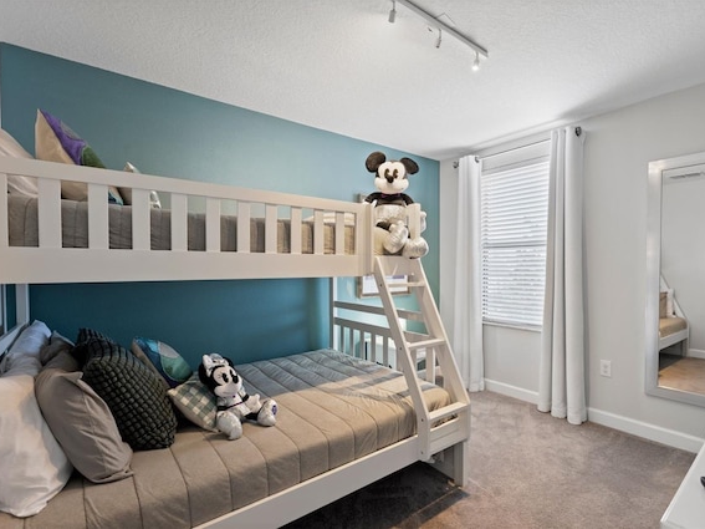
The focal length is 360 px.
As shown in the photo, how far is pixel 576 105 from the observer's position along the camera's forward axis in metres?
2.53

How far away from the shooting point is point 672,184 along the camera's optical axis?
7.67 feet

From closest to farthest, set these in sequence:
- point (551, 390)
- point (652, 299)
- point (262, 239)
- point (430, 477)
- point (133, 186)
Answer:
point (133, 186)
point (262, 239)
point (430, 477)
point (652, 299)
point (551, 390)

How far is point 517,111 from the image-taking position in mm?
2644

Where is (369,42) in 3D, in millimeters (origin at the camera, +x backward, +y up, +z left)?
(-1856, 1140, -91)

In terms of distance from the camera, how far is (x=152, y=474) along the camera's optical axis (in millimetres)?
1192

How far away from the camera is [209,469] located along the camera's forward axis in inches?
48.7

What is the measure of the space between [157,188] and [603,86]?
264 cm

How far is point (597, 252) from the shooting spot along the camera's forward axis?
2708mm

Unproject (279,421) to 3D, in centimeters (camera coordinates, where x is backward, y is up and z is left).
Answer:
(-160, -69, 32)

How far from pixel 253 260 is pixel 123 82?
5.28 ft

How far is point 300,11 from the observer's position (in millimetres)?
1646

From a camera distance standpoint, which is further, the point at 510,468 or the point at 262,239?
the point at 510,468

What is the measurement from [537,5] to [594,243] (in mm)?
1845

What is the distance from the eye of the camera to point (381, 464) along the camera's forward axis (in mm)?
1605

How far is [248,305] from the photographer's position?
266 centimetres

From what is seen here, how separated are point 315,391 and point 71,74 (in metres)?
2.25

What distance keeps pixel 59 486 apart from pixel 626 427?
10.6ft

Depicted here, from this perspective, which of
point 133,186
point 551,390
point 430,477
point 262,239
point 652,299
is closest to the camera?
point 133,186

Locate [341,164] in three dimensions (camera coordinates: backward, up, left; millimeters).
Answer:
(-3157, 869, 95)

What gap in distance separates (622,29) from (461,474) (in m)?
2.38

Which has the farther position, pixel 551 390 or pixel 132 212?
pixel 551 390

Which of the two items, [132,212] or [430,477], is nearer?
[132,212]
